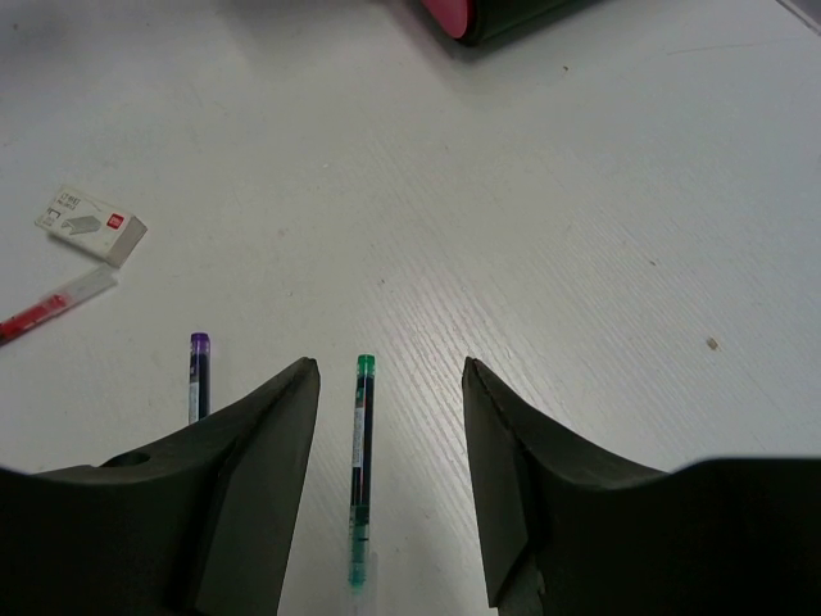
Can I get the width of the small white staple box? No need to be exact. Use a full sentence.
The small white staple box has a width of 3 cm.

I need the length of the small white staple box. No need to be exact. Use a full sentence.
Measured along its longest side, the small white staple box is about 6 cm.

